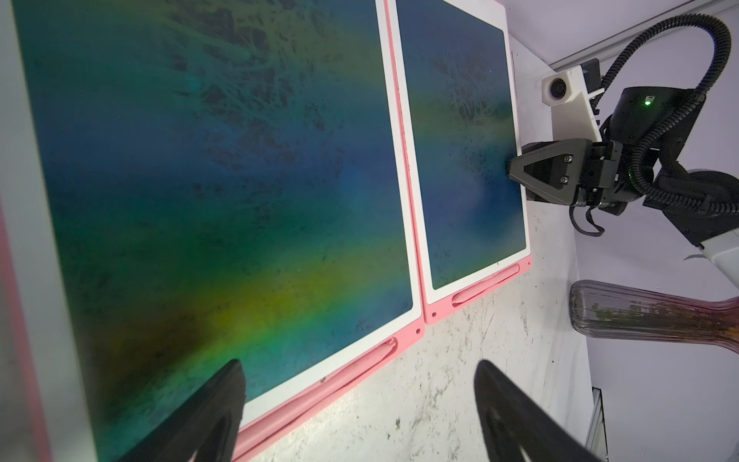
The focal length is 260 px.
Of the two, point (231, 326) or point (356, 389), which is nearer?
point (231, 326)

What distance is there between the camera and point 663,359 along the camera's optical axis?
55.4 cm

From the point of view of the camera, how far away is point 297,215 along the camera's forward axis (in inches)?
5.45

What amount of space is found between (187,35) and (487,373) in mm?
172

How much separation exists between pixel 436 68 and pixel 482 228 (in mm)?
153

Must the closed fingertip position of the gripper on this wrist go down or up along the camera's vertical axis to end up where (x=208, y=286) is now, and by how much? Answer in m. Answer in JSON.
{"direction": "up", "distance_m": 0.027}

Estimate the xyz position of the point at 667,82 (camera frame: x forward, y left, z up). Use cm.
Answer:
(49.5, -58.2, 26.0)

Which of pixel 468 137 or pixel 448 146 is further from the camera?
pixel 468 137

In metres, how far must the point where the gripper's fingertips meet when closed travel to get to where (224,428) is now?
0.05

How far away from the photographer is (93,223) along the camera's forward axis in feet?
0.29

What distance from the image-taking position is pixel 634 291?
1.540ft

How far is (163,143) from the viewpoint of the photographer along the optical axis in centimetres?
10.3

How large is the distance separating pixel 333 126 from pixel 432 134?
0.340 ft

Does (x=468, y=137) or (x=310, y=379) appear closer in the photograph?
(x=310, y=379)

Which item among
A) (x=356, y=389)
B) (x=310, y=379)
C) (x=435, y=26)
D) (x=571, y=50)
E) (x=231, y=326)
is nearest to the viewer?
(x=231, y=326)

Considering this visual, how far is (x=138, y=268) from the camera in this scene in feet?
0.31

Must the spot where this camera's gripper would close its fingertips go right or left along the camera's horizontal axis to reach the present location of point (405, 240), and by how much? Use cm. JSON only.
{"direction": "right", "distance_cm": 3.0}

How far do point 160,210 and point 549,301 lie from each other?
52.2 cm

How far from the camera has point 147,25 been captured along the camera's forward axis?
101mm

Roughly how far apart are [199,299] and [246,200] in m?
0.04

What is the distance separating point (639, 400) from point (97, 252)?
3.144 feet

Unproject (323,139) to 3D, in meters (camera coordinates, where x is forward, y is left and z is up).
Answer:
(0.152, 0.024, 0.048)

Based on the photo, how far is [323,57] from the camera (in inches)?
6.12

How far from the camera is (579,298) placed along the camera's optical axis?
509 mm

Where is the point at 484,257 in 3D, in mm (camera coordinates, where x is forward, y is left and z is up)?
(274, -127, -30)

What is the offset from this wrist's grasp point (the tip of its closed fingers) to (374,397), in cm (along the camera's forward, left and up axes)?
(7.6, -0.7, -5.4)

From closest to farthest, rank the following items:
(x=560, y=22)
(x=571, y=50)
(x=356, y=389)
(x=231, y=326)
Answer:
1. (x=231, y=326)
2. (x=356, y=389)
3. (x=560, y=22)
4. (x=571, y=50)
